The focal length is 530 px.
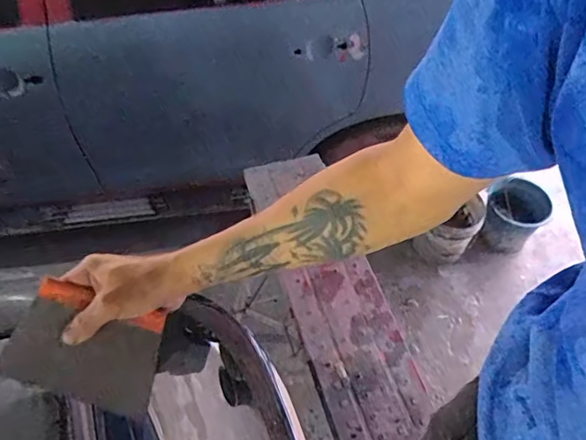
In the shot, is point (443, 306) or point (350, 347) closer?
point (350, 347)

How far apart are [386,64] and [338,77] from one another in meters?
0.199

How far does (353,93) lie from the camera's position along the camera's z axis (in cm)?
205.1

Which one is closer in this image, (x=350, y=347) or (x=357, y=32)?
(x=350, y=347)

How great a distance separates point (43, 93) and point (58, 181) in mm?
470

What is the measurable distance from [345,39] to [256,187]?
25.46 inches

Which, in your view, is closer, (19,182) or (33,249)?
(19,182)

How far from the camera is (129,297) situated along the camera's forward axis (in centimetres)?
48.8

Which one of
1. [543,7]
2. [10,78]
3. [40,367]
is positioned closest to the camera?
[543,7]

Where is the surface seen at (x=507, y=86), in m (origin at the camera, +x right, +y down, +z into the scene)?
(0.112, -0.070, 0.271)

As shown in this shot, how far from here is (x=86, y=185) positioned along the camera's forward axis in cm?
222.9

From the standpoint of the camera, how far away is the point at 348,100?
6.767 ft

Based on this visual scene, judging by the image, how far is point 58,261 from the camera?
2450mm

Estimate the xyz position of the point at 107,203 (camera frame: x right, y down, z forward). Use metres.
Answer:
(-0.792, -0.070, 2.309)

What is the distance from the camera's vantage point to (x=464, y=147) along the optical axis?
316 mm

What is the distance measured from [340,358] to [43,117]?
4.382 ft

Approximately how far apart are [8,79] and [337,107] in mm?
1122

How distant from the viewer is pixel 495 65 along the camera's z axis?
0.264 meters

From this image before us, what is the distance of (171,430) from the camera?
146.7 cm

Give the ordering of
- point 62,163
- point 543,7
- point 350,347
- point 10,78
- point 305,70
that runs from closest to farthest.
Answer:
1. point 543,7
2. point 350,347
3. point 10,78
4. point 305,70
5. point 62,163

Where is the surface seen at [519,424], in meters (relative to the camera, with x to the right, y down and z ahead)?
(0.181, 0.163, 0.415)

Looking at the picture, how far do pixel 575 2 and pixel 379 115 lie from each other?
2.020 m

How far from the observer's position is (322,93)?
78.49 inches
